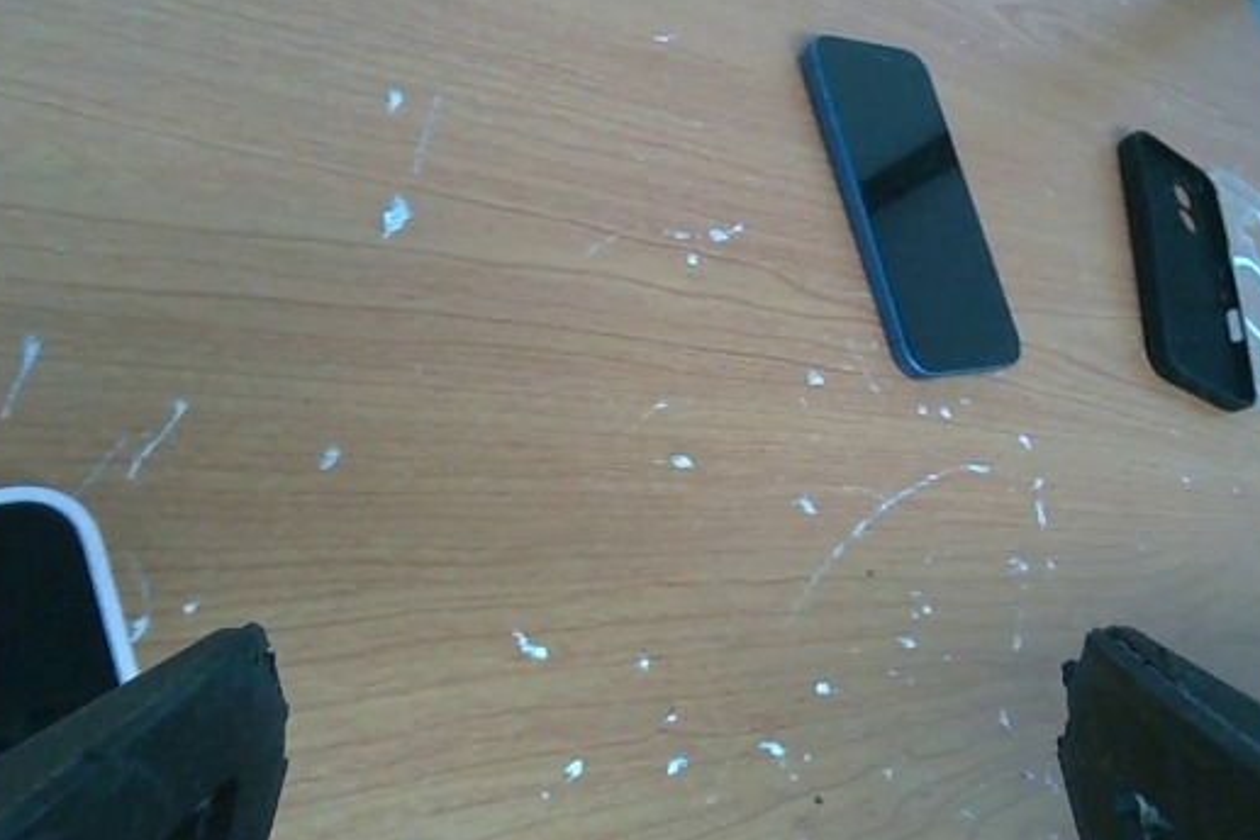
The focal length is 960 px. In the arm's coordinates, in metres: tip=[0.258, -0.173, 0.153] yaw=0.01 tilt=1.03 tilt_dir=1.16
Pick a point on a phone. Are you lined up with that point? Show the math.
Phone: at (915, 220)
Spot straight below the gripper: (294, 754)
Gap right in the image: about 0.204 m
Gap up in the image: about 0.202 m
Image right, in the arm's axes = (cos(yaw), sin(yaw)) = (cos(0.01), sin(0.01)) = (1.000, 0.010)
Image up, in the arm's axes = (-sin(yaw), cos(yaw)) = (-0.010, 1.000)
Move = gap right * image right + gap up * image up = 0.204 * (1.000, 0.010) + 0.202 * (-0.010, 1.000) = (0.202, 0.204) m
Target = tip + move = (0.258, -0.173) + (0.202, 0.204) = (0.460, 0.031) m
Distance to move = sqrt(0.202^2 + 0.204^2) = 0.287 m
Lined up (within 0.02 m)? 0.287 >= 0.02, so no
